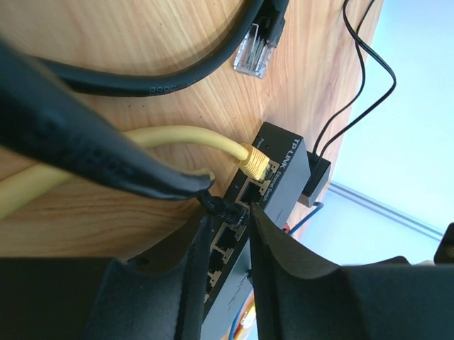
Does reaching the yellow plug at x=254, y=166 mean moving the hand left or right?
right
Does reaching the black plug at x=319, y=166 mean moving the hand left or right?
right
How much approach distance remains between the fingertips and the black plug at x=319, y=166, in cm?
11.2 centimetres
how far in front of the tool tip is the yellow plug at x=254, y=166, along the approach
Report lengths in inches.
0.4 inches
